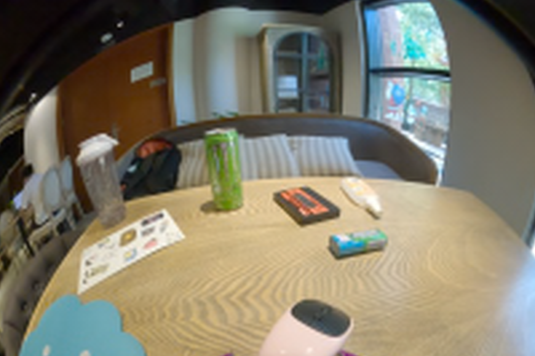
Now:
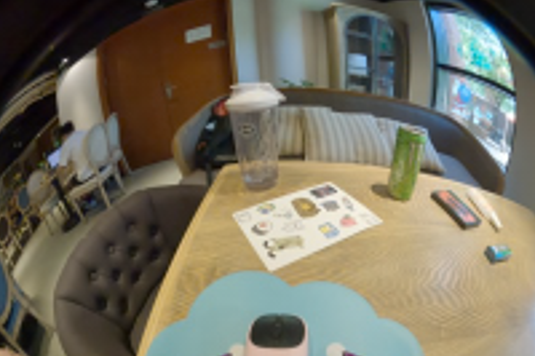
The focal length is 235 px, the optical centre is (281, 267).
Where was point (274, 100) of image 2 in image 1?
[106, 148]
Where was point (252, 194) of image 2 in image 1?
[103, 231]
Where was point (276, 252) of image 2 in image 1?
[88, 279]
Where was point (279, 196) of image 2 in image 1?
[117, 231]
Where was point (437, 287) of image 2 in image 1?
[207, 300]
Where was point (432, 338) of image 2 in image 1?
out of view
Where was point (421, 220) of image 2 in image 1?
[237, 227]
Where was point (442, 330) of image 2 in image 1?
[187, 352]
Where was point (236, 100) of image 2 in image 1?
[83, 153]
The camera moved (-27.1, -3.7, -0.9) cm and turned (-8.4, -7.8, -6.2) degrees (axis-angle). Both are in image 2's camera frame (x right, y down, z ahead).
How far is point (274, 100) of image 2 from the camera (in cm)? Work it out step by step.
Match in image 1: (106, 148)
Lens distortion: too large to triangulate
Depth ≈ 32.6 cm
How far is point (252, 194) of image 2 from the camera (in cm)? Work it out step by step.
Match in image 1: (103, 231)
Lens distortion: too large to triangulate
Depth ≈ 45.0 cm
